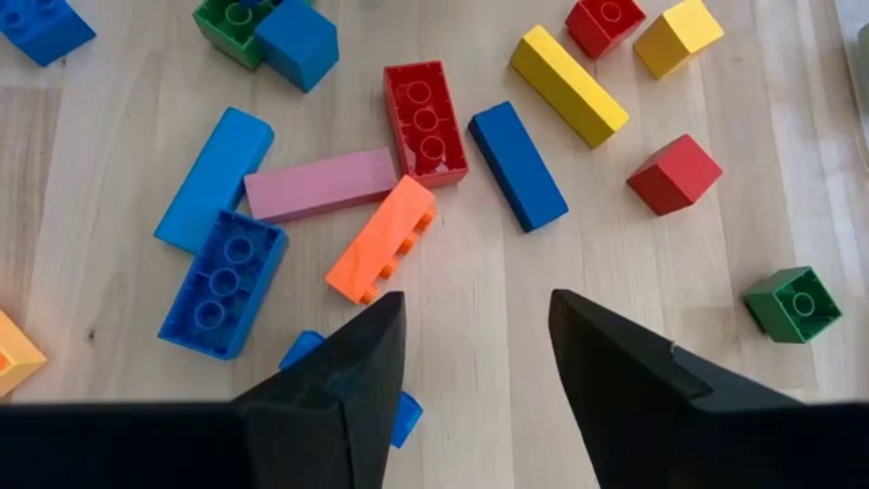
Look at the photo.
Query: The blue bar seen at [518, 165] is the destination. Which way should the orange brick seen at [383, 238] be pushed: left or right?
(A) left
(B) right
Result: B
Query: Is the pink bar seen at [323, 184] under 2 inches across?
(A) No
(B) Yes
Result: B
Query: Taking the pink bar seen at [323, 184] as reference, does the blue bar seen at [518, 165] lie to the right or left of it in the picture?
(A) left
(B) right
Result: B
